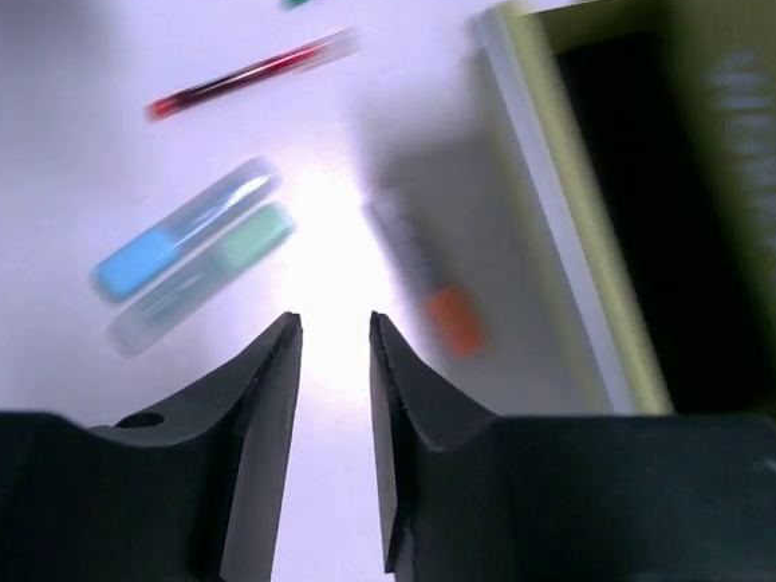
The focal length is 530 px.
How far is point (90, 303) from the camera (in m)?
0.302
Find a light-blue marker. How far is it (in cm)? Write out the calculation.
Location: (156, 250)
Edge pixels: (101, 289), (271, 167)
Size in the image = sqrt((271 - 101)^2 + (289 - 167)^2) = 209 px
Physical size: about 12.4 cm
Distance = focal length * physical size / size in the image = 530 * 12.4 / 209 = 31.4 cm
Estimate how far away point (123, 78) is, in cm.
32.2
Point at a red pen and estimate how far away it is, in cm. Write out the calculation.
Location: (316, 52)
Edge pixels: (148, 110), (353, 40)
Size in the image = sqrt((353 - 148)^2 + (110 - 40)^2) = 217 px
Physical size: about 14.4 cm
Distance = focal length * physical size / size in the image = 530 * 14.4 / 217 = 35.2 cm
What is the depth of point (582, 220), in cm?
22.1
